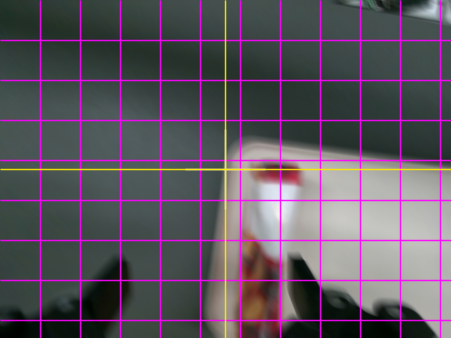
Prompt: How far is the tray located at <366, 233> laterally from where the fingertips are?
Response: 19.9 centimetres to the right

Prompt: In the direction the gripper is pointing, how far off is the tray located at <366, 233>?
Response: 19.1 centimetres

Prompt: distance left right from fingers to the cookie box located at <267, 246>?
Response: 5.1 centimetres to the right

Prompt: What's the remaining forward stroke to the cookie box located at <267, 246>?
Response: 9.6 centimetres

